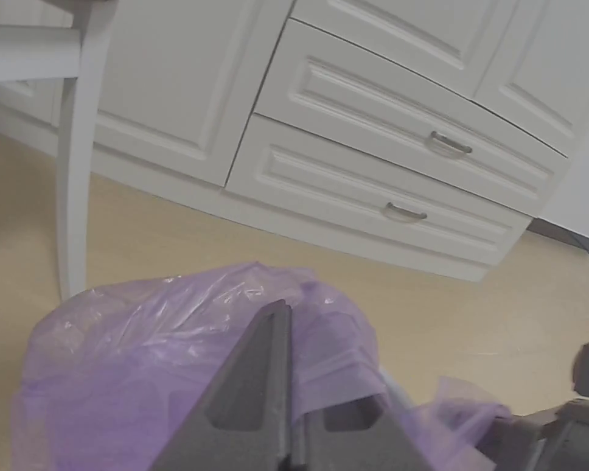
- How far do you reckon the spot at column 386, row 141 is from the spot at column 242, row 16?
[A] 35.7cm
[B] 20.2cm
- A
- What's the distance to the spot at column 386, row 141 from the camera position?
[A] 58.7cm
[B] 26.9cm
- A
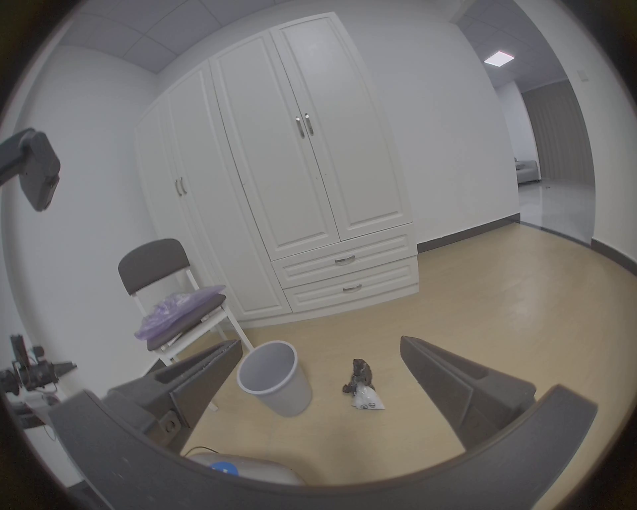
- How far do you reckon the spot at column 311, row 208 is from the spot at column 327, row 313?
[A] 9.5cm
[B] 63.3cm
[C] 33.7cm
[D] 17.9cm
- B
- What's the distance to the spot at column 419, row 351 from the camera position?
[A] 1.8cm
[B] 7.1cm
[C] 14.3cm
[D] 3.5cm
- B
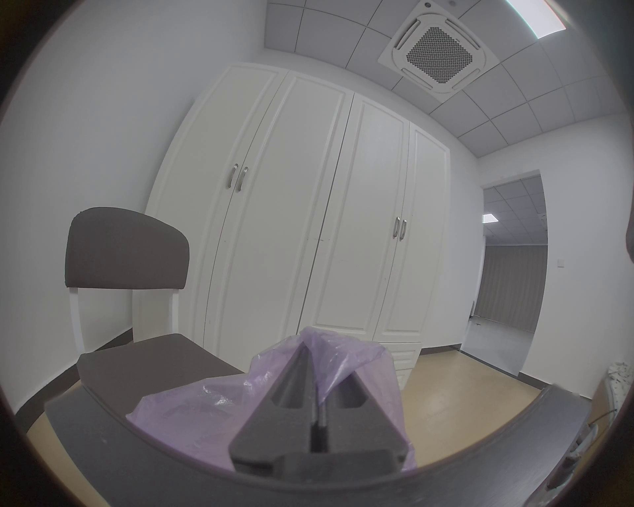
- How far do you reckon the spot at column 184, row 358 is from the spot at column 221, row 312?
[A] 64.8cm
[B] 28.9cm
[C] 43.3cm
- B
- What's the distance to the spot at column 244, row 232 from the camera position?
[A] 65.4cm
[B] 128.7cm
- A
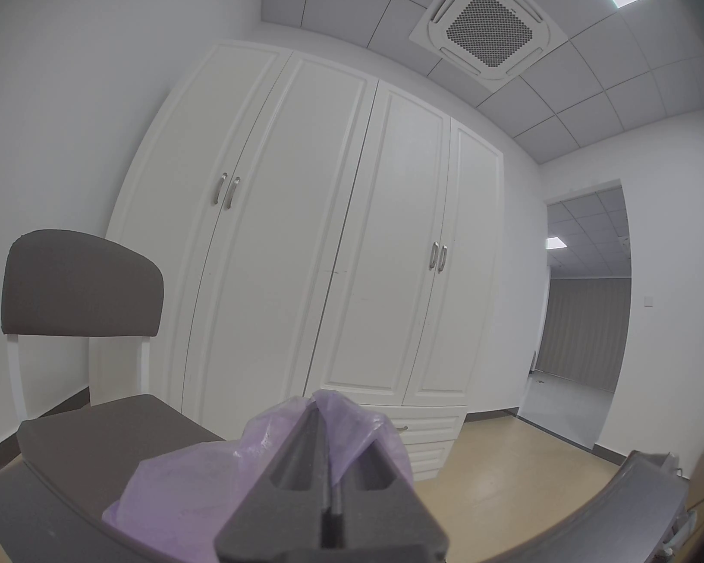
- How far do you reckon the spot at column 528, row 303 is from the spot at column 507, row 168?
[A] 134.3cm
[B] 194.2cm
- A
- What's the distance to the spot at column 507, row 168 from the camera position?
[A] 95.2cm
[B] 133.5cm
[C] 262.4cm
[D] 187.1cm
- D
